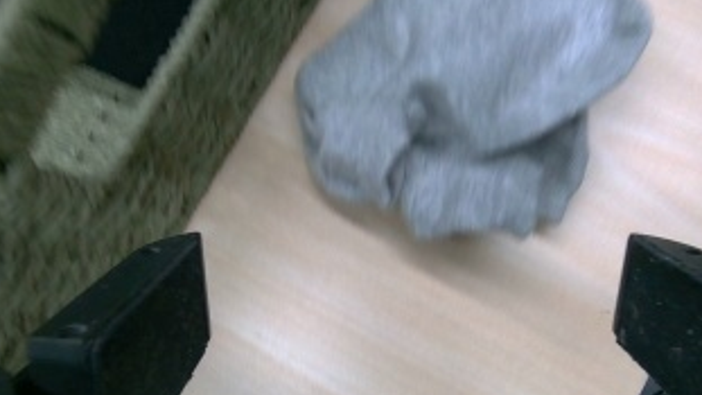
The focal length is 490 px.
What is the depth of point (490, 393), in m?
0.196
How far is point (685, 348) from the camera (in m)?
0.076
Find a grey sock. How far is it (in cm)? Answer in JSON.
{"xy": [448, 91], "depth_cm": 17.2}
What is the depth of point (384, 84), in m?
0.184
